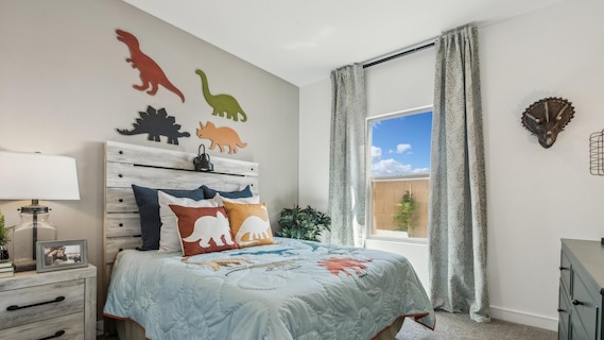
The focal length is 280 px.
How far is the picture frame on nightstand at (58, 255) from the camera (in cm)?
171.9
